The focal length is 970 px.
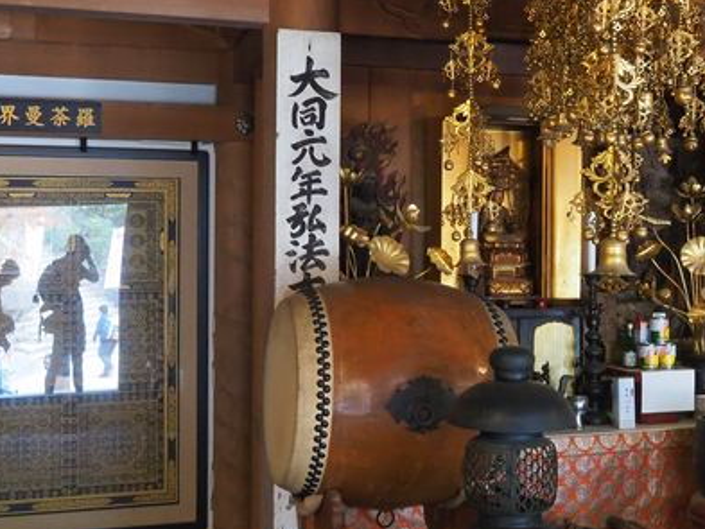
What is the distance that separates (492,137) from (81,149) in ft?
7.11

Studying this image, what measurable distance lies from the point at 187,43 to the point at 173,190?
2.61 ft

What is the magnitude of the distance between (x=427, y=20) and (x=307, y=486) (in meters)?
1.93

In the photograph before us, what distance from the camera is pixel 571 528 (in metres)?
3.89

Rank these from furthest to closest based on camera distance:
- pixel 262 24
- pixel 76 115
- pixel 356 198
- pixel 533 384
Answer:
pixel 76 115
pixel 356 198
pixel 262 24
pixel 533 384

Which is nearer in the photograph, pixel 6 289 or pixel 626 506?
pixel 626 506

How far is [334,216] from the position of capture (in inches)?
145

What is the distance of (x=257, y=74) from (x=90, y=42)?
0.94m

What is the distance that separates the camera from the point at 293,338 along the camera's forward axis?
10.3 feet

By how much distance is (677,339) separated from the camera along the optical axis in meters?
4.93

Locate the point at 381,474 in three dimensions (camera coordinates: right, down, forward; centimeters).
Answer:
(9, 66, 310)

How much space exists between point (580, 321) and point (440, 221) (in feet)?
2.86

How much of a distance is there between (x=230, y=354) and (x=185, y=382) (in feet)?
0.95

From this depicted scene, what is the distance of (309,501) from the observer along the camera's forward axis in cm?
316

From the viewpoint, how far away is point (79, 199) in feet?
17.3

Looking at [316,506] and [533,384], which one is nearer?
[533,384]

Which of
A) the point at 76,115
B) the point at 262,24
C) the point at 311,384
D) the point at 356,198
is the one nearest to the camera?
the point at 311,384

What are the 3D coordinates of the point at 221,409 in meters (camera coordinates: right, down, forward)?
(-0.69, 0.78, 5.32)

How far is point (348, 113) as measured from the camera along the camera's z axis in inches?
180

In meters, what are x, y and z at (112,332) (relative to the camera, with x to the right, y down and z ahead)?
(-1.26, 0.36, 5.30)

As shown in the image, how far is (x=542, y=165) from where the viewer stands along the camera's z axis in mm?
4717

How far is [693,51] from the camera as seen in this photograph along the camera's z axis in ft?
10.8
